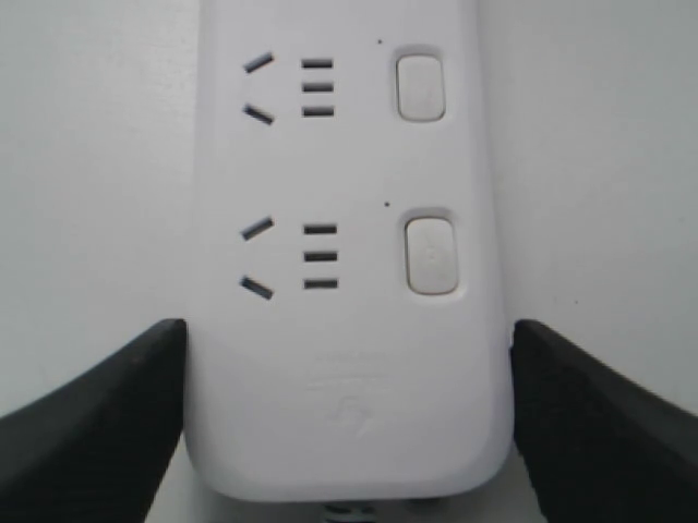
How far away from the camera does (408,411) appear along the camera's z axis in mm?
112

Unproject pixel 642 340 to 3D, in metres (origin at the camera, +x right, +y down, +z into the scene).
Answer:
(0.079, 0.028, 0.144)

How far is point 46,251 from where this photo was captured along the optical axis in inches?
5.72

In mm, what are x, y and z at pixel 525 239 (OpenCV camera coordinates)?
(50, 1, 150)

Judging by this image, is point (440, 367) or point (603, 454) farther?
point (440, 367)

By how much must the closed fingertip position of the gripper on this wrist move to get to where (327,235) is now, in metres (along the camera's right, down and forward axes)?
(-0.006, -0.032, 0.000)

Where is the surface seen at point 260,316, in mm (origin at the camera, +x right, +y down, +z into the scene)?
(-19, 17, 115)

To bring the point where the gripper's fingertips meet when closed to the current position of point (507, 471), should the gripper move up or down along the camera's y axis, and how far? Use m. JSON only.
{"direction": "down", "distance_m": 0.027}

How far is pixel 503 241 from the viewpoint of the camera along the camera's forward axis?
150 mm

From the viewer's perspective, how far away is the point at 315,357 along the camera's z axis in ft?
0.372

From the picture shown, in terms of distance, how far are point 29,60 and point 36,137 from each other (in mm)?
25

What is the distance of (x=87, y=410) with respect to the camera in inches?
3.08

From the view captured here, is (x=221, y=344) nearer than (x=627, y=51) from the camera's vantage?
Yes

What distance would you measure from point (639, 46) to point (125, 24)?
6.09 inches

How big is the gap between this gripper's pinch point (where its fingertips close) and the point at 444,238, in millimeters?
38

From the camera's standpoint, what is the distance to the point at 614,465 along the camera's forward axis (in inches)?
3.19

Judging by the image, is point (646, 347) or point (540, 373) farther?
point (646, 347)

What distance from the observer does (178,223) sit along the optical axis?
0.148 m

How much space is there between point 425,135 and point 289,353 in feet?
0.198

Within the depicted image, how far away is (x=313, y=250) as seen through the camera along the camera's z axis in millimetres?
119

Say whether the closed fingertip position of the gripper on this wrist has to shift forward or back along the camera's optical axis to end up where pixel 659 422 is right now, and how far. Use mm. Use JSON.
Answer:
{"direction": "back", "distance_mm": 43}

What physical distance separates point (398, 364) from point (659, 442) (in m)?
0.052

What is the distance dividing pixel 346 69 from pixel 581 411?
90 mm

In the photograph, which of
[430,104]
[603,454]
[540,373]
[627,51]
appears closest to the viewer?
[603,454]

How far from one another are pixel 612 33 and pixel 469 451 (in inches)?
5.20

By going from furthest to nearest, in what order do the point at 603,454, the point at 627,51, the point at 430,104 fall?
the point at 627,51 > the point at 430,104 > the point at 603,454

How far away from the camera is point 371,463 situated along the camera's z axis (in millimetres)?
109
